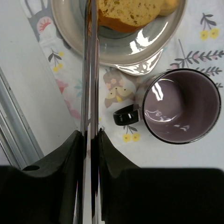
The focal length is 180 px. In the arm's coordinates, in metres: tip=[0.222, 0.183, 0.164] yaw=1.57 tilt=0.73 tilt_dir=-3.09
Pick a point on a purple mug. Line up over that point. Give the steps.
Purple mug: at (180, 107)
Spot straight below the gripper: (98, 110)
Gap right in the picture ≈ 0.128 m
Gap up in the picture ≈ 0.008 m
Picture right, in the arm's axes = (cos(yaw), sin(yaw)) = (cos(1.57), sin(1.57)) = (0.001, 1.000)
Picture up, in the arm's axes = (-sin(yaw), cos(yaw)) = (-1.000, 0.001)
Move = gap right · picture right + gap up · picture up = 0.128 · (0.001, 1.000) + 0.008 · (-1.000, 0.001) = (-0.008, 0.128) m
Goal = tip + move = (0.222, 0.183) + (-0.008, 0.128) = (0.214, 0.311) m
Length of the move = √((-0.008)² + 0.128²) = 0.128 m
Lined up before moving (within 0.02 m)? 0.128 ≥ 0.02, so no
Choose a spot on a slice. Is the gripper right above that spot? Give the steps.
Slice: at (132, 11)
Spot straight below the gripper: (98, 110)
Gap right in the picture ≈ 0.041 m
Gap up in the picture ≈ 0.124 m
Picture right, in the arm's axes = (cos(yaw), sin(yaw)) = (cos(1.57), sin(1.57)) = (0.001, 1.000)
Picture up, in the arm's axes = (-sin(yaw), cos(yaw)) = (-1.000, 0.001)
Move = gap right · picture right + gap up · picture up = 0.041 · (0.001, 1.000) + 0.124 · (-1.000, 0.001) = (-0.124, 0.041) m
Goal = tip + move = (0.222, 0.183) + (-0.124, 0.041) = (0.098, 0.224) m
Length of the move = √((-0.124)² + 0.041²) = 0.131 m
Lined up (within 0.02 m)? 0.131 ≥ 0.02, so no
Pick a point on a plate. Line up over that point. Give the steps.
Plate: at (135, 47)
Spot straight below the gripper: (98, 110)
Gap right in the picture ≈ 0.054 m
Gap up in the picture ≈ 0.097 m
Picture right, in the arm's axes = (cos(yaw), sin(yaw)) = (cos(1.57), sin(1.57)) = (0.001, 1.000)
Picture up, in the arm's axes = (-sin(yaw), cos(yaw)) = (-1.000, 0.001)
Move = gap right · picture right + gap up · picture up = 0.054 · (0.001, 1.000) + 0.097 · (-1.000, 0.001) = (-0.097, 0.054) m
Goal = tip + move = (0.222, 0.183) + (-0.097, 0.054) = (0.125, 0.237) m
Length of the move = √((-0.097)² + 0.054²) = 0.111 m
Lined up before moving (within 0.02 m)? 0.111 ≥ 0.02, so no
